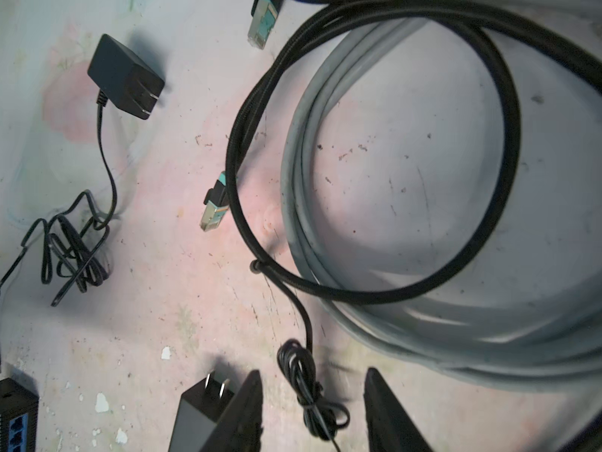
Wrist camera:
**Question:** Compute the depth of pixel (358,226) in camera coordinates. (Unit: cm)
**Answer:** 14.7

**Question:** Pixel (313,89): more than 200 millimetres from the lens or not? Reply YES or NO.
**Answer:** NO

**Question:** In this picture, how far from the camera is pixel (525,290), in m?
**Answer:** 0.114

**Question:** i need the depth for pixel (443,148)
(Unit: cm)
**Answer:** 13.1

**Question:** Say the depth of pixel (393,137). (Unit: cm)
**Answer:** 14.1

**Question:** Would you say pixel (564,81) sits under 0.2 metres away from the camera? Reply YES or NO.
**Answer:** YES

